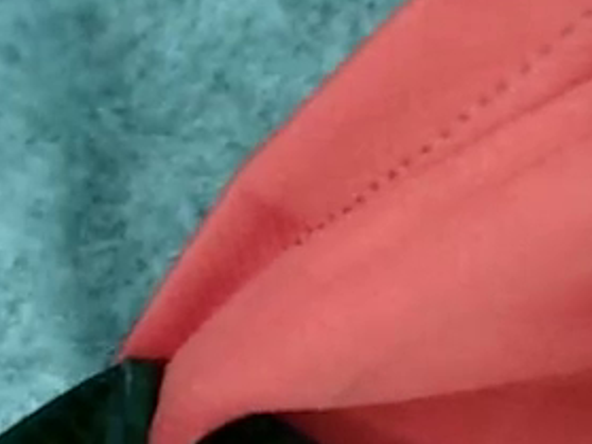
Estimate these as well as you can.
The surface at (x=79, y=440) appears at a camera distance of 4.1 in.
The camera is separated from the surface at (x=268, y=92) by 4.3 in.
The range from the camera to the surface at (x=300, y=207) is 4.5 in.
